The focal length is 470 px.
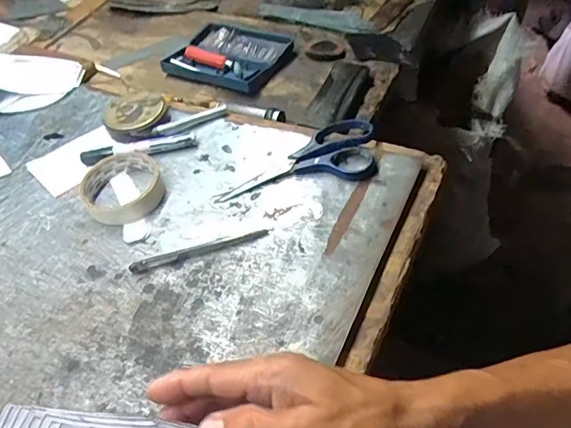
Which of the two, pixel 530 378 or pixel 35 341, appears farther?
pixel 35 341

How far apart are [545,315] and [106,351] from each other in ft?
4.513

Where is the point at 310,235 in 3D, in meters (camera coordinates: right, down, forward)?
(0.023, 0.020, 0.446)

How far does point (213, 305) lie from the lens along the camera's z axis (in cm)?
41.5

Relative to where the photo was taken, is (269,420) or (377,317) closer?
(269,420)

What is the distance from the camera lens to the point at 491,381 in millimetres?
297

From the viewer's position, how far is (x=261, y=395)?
0.275m

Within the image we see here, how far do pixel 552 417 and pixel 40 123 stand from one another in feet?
2.098

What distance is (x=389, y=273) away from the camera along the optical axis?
41.6cm

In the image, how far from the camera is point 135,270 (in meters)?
0.444

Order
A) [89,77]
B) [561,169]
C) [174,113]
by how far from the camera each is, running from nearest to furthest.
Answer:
[174,113], [89,77], [561,169]

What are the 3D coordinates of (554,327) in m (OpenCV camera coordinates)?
(0.803, 0.340, 1.397)

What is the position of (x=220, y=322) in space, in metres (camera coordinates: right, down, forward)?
(-0.055, 0.092, 0.402)

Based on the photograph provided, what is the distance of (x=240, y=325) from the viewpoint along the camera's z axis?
0.398 meters

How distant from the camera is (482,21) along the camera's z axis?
0.942 m

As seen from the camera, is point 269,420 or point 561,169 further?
point 561,169

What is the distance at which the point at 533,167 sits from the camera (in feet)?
5.543

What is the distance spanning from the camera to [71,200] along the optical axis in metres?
0.522

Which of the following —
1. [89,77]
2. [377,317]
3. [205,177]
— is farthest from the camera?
[89,77]

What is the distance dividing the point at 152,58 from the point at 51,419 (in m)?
0.610

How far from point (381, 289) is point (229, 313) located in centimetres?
13.2

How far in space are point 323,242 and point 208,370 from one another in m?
0.187

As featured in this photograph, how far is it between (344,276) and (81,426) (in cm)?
23.0
